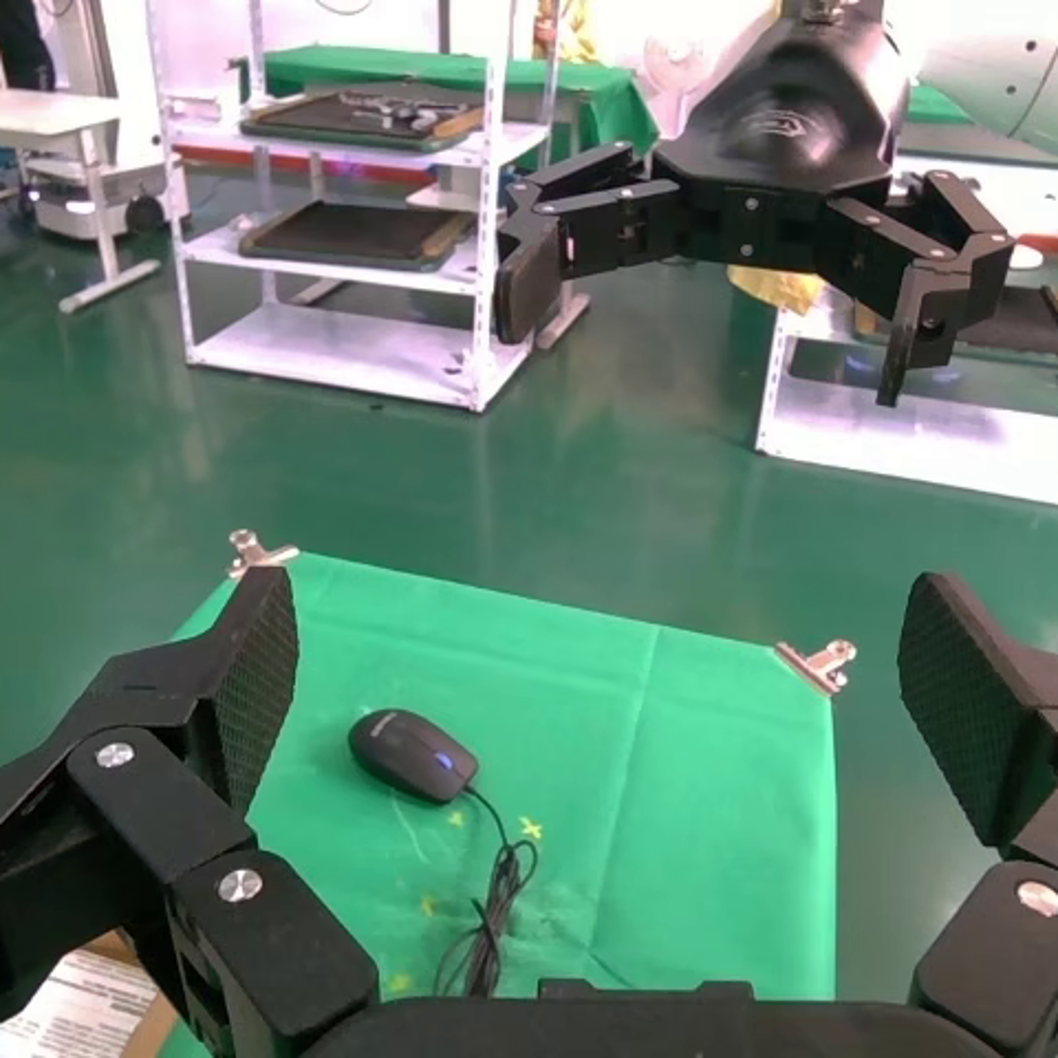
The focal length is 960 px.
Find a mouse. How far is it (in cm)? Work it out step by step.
Location: (404, 750)
Edge pixels: (390, 785), (431, 724)
Apparent span = √((431 - 390)² + (785 - 724)²) = 73 px
Actual span ≈ 5.5 cm
Depth = focal length × actual span / apparent span = 960 × 5.5 / 73 = 72.3 cm
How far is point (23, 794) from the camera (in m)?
0.099
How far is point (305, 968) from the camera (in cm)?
7.8
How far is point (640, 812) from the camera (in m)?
0.742
